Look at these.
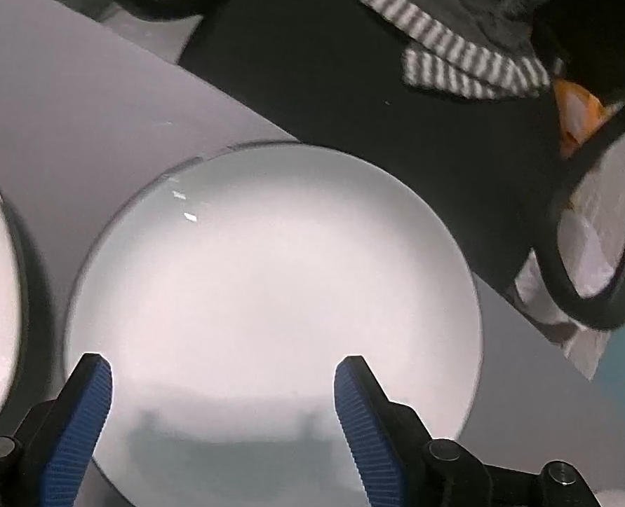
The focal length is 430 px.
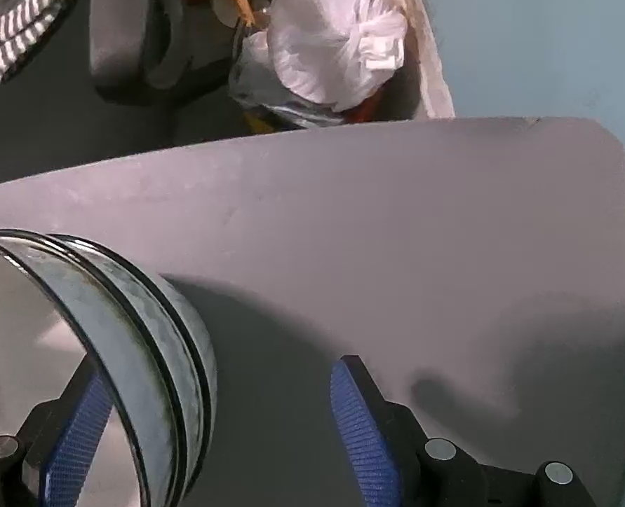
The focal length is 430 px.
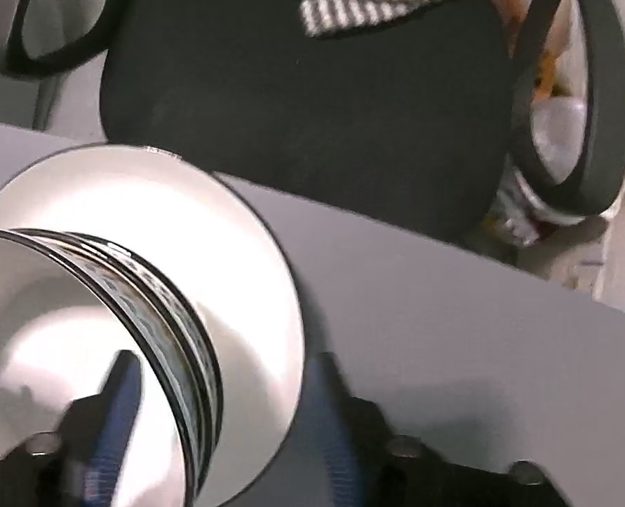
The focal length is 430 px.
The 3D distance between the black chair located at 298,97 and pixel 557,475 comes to forty centimetres.
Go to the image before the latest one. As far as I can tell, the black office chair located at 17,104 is forty-one centimetres from the camera.
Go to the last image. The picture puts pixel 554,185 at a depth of thirty-two centimetres.
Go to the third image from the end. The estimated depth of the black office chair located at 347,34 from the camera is forty-four centimetres.
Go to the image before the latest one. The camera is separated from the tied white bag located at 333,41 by forty-eight centimetres.
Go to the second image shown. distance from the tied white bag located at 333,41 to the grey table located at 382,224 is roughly forty centimetres
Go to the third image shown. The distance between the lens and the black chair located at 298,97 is forty-three centimetres.
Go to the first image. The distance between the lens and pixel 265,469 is eighteen centimetres.
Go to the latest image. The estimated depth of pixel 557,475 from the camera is twenty-one centimetres.
